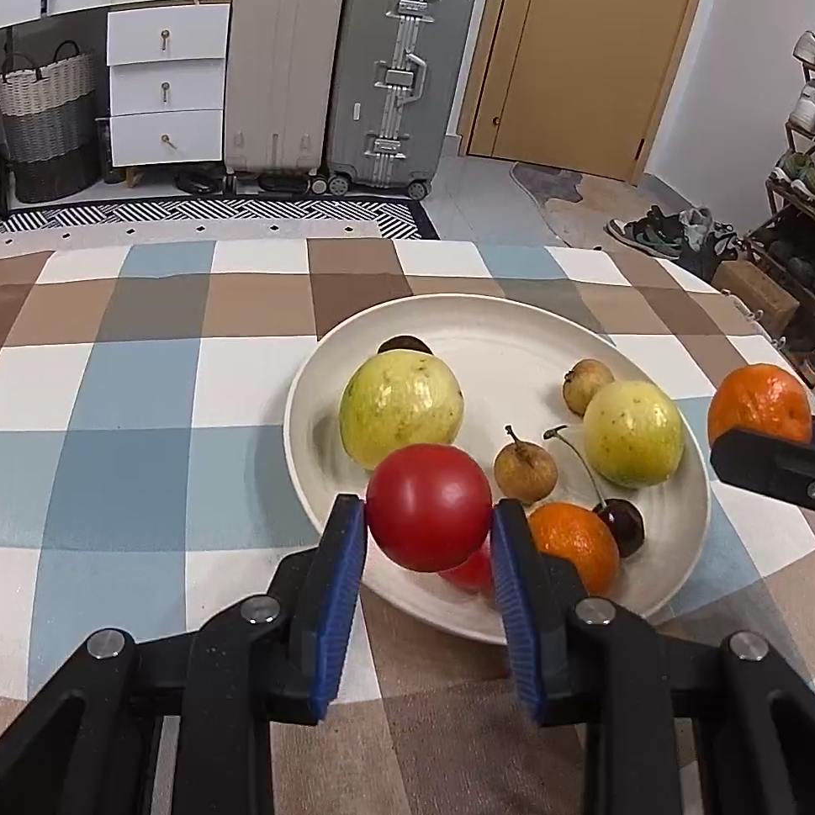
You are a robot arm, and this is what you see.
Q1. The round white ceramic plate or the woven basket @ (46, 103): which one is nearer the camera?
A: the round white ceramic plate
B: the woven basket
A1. A: the round white ceramic plate

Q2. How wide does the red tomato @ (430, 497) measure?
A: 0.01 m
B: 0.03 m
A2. B: 0.03 m

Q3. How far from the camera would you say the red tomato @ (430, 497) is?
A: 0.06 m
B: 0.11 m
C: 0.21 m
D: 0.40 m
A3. B: 0.11 m

